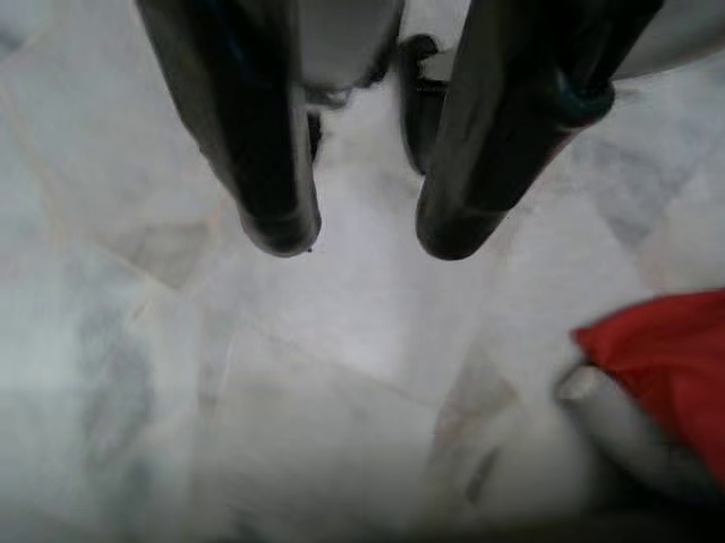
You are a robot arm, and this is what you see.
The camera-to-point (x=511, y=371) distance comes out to 70.5 cm.
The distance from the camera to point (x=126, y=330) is 59.1 cm.
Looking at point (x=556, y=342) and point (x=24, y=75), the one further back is point (x=556, y=342).
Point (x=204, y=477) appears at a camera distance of 62.6 cm.
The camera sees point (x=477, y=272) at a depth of 67.9 cm.
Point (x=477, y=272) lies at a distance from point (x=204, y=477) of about 49.2 cm.
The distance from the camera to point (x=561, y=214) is 70.1 cm.
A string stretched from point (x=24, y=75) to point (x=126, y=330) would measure 34.0 cm.
